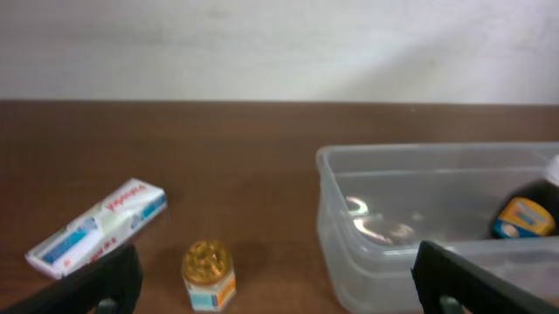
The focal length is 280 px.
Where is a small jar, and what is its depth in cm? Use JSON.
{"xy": [208, 274], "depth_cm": 22.1}
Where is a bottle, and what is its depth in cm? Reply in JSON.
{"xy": [527, 217], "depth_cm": 29.4}
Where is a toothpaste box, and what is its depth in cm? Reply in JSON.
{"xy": [100, 230], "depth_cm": 27.1}
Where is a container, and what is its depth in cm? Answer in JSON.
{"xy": [408, 194], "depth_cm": 33.7}
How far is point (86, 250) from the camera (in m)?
0.249
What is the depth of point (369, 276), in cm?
21.0
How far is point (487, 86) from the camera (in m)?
0.680
